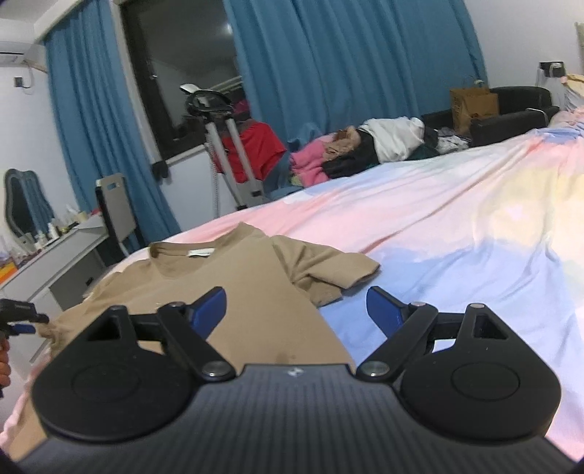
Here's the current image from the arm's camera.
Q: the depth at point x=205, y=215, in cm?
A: 173.4
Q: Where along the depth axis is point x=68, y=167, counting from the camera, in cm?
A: 145.8
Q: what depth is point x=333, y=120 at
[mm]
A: 1500
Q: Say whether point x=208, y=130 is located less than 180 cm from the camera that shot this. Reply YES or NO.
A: YES
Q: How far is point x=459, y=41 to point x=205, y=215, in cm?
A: 211.9
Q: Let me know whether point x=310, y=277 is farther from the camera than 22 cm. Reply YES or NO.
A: YES
